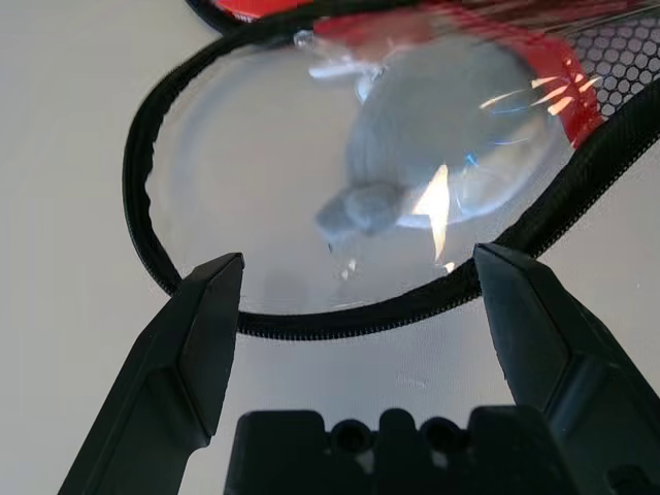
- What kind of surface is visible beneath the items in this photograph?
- A plain, pale surface
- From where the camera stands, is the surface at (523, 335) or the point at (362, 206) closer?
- The surface at (523, 335).
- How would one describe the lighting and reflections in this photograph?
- The lighting is soft overall, with bright, glossy reflections on the clear plastic.
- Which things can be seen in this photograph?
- A clear plastic pouch with black zipped edging and red trim, a pale rounded object seen through the plastic, some black mesh, and black gripper jaws are visible.
